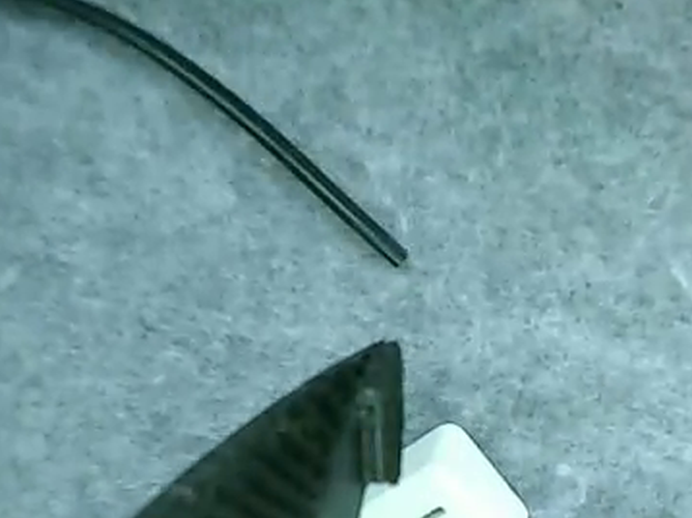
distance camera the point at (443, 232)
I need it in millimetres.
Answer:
Maybe 182 millimetres.
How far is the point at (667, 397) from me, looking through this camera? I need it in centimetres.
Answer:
17.9 centimetres, roughly.
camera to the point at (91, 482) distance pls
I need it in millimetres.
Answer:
It's roughly 214 millimetres from the lens.
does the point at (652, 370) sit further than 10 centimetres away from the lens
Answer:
yes
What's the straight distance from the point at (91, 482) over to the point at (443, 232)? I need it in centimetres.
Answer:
roughly 10.1 centimetres
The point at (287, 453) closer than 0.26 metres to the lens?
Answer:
yes
